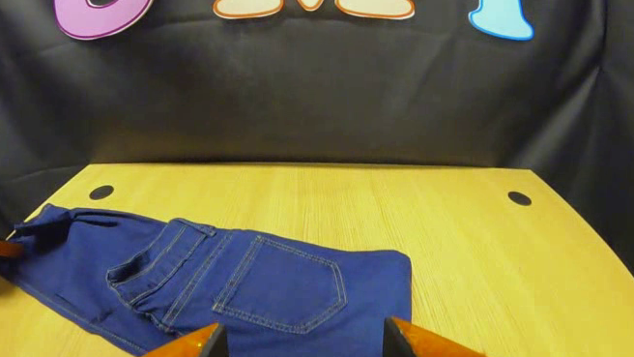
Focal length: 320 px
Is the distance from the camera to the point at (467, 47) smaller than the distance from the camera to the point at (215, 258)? No.
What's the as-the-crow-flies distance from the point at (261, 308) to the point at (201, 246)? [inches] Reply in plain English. Straight-line distance, the point at (261, 308) to the point at (201, 246): 5.1 in.
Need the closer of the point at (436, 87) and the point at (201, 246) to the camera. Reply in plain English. From the camera's viewpoint, the closer of the point at (436, 87) and the point at (201, 246) is the point at (201, 246).
